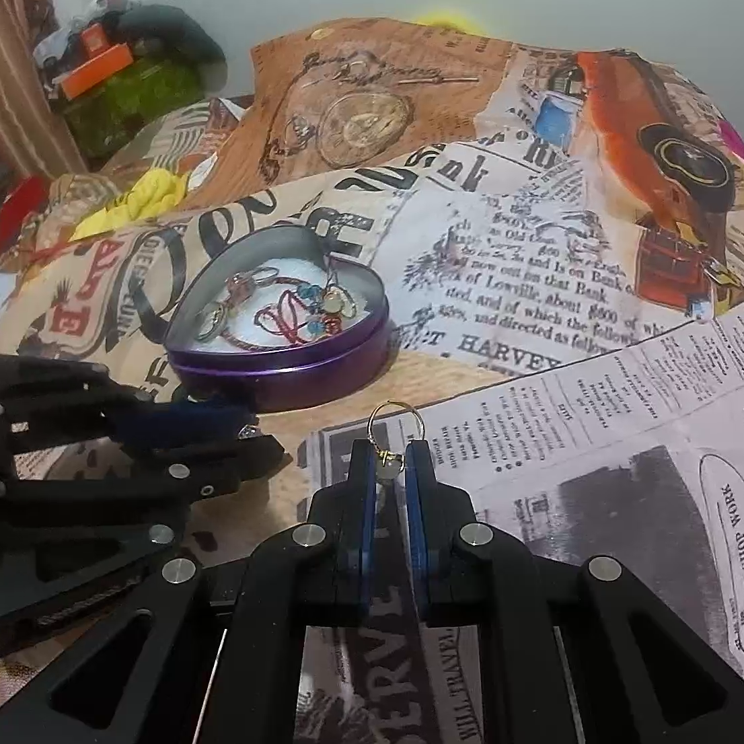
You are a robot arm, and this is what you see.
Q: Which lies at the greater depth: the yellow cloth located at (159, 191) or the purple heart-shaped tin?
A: Probably the yellow cloth.
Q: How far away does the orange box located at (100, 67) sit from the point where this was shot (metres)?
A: It's about 0.927 m away.
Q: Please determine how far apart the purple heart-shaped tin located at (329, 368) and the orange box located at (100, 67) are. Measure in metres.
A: ~1.565 m
